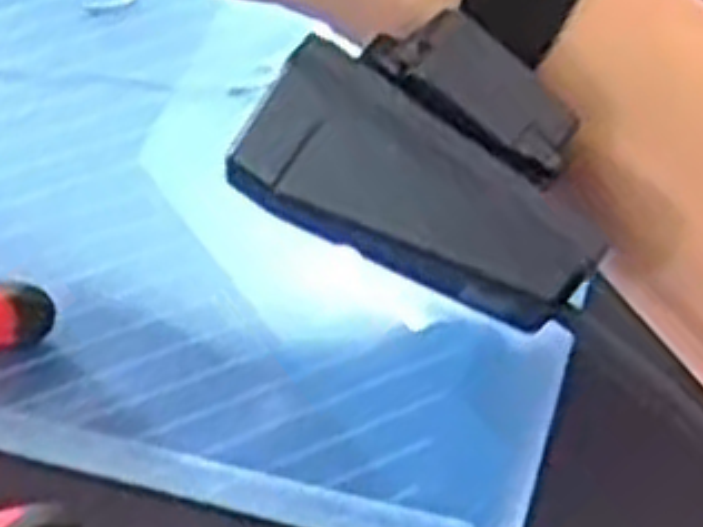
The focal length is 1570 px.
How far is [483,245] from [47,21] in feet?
0.654

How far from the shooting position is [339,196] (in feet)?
0.968

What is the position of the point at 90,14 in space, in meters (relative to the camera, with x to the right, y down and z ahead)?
(-0.073, -0.070, 0.445)

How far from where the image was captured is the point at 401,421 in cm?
35.8

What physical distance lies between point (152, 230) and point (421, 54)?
0.414 feet

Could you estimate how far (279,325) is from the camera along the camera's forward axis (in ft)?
1.247

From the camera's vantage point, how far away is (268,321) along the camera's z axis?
38.1 centimetres

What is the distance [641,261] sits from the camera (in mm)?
321

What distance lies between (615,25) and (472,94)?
0.036 metres

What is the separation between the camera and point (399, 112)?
29.2cm

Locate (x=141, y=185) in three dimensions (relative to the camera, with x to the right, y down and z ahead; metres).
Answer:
(-0.054, -0.020, 0.408)

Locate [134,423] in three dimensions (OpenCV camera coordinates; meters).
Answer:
(-0.048, 0.035, 0.352)

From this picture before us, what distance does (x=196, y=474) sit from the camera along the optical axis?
34.4 centimetres

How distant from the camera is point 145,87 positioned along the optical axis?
0.428 m

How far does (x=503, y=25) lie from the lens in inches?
12.09
